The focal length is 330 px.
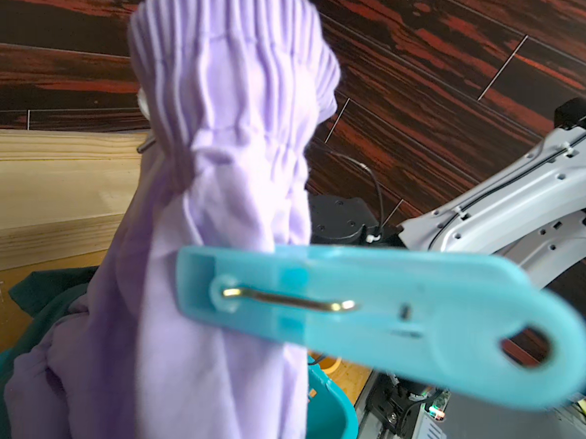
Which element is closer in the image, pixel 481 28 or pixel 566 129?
pixel 566 129

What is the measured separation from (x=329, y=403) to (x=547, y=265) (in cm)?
27.0

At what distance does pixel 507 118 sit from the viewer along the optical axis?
688mm

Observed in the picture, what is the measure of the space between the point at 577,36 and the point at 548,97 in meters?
0.087

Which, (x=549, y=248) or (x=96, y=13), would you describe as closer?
(x=549, y=248)

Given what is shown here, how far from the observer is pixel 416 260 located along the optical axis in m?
0.069

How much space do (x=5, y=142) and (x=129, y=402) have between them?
0.546 m

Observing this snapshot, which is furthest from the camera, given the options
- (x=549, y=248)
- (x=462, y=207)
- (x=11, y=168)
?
(x=11, y=168)

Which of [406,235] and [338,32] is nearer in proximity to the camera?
[406,235]

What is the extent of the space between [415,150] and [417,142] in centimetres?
1.6

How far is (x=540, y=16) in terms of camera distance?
0.638 m

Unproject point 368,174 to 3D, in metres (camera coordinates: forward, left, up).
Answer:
(0.824, -0.167, 0.095)

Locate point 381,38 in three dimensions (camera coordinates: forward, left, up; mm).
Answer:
(749, -175, 350)

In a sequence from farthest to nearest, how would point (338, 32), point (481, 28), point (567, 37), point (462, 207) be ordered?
point (338, 32) > point (481, 28) > point (567, 37) > point (462, 207)

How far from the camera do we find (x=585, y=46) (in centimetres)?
62.4

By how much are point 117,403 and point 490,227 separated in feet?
1.087

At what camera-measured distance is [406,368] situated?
0.225 feet

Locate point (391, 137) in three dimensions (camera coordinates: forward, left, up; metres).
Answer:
(0.784, -0.206, 0.166)

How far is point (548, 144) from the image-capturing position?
0.357 m

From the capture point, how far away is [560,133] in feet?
1.176

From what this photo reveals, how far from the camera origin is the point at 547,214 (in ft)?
1.116

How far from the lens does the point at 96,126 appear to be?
2.294 feet

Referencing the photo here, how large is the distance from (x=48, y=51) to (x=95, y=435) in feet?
2.095
